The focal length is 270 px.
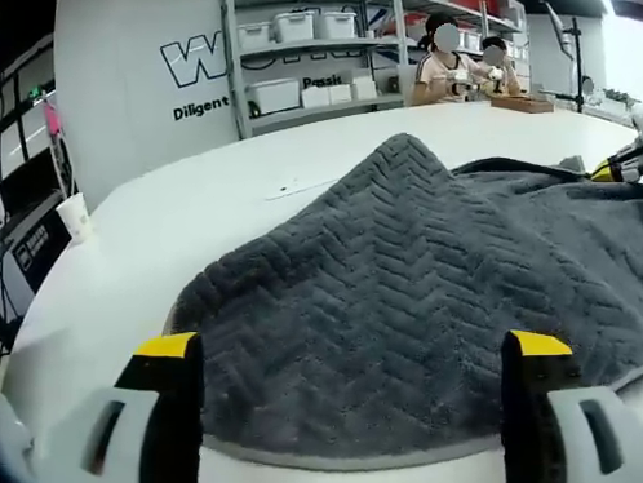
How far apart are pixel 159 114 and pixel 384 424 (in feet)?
8.82

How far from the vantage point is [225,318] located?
0.18 m

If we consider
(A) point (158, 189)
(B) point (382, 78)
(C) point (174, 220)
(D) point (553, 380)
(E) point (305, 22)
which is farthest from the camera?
(B) point (382, 78)

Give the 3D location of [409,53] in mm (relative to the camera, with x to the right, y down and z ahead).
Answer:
(1007, -2222, 2558)

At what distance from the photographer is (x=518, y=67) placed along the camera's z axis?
2.93 metres

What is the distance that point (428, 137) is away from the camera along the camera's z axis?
22.36 inches

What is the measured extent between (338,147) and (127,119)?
2.35 m

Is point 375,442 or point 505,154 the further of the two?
point 505,154

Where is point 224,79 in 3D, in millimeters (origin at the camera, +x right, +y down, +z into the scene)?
(-946, -1459, 2092)

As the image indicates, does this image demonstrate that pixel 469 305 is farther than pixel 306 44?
No

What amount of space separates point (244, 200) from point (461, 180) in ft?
1.02

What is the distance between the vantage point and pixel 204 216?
374mm

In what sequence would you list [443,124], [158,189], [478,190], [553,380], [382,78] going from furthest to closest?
[382,78]
[443,124]
[158,189]
[478,190]
[553,380]

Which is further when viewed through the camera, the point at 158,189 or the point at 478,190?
the point at 158,189

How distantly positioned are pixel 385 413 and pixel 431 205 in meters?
0.20

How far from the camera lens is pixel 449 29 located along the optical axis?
3.660 feet

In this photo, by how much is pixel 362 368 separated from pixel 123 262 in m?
0.33

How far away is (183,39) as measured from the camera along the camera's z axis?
5.704ft

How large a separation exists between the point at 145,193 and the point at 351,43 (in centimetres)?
206.0

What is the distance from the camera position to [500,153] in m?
0.43

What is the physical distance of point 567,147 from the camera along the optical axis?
0.42 meters

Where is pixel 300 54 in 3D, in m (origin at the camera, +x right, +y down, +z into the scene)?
(-0.259, -1.835, 2.256)

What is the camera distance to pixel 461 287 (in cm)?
17.6
